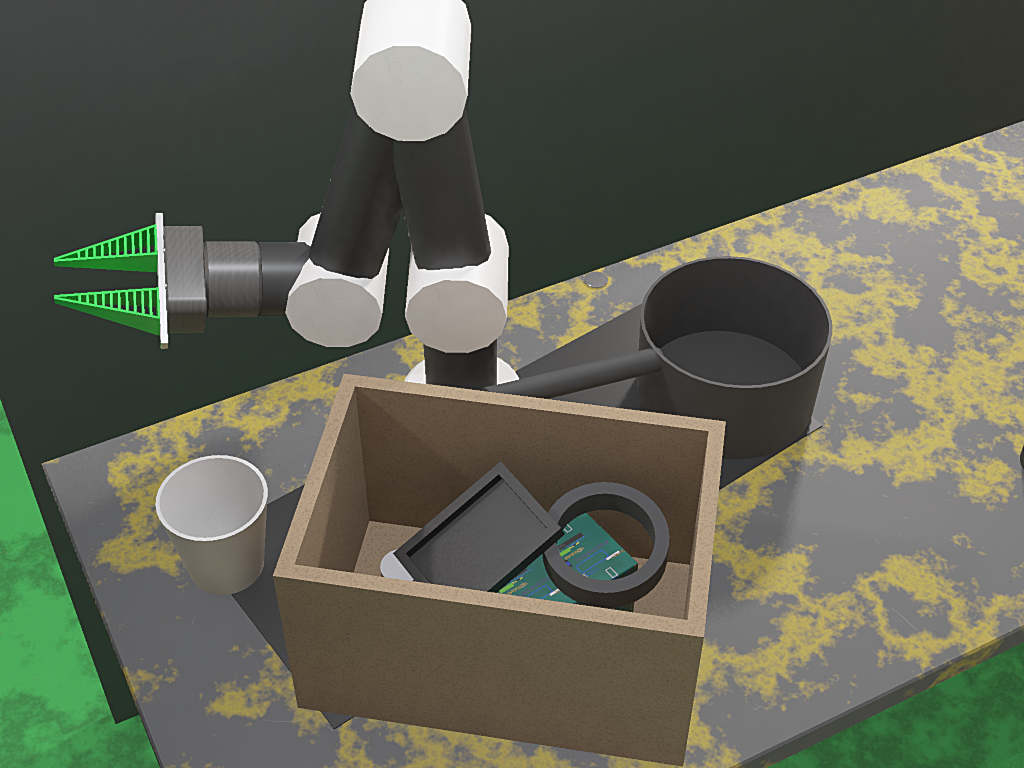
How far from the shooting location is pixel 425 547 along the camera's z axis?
1.172 metres

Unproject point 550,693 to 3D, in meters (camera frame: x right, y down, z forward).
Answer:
(0.028, 0.225, 1.095)

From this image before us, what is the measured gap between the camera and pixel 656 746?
112.2 cm

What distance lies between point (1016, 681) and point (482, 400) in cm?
131.5

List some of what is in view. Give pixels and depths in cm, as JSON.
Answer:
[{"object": "cup", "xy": [215, 511], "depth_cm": 126.6}]

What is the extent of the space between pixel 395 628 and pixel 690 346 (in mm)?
498

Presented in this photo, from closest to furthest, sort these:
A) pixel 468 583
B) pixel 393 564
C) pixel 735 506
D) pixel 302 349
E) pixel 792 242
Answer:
pixel 468 583 < pixel 393 564 < pixel 735 506 < pixel 792 242 < pixel 302 349

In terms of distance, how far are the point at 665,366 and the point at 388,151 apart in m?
0.321

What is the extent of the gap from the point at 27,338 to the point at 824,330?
83.3 centimetres

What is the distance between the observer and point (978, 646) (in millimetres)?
1213

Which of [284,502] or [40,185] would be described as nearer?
[284,502]

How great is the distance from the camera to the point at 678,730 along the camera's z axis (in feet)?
3.613

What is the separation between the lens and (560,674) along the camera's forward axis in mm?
1075

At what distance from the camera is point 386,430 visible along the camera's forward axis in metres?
1.208

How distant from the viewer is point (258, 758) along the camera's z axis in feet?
3.748

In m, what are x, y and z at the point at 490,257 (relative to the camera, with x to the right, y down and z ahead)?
(-0.018, -0.104, 1.241)

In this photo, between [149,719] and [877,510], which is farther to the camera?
[877,510]

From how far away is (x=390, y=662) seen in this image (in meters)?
1.102
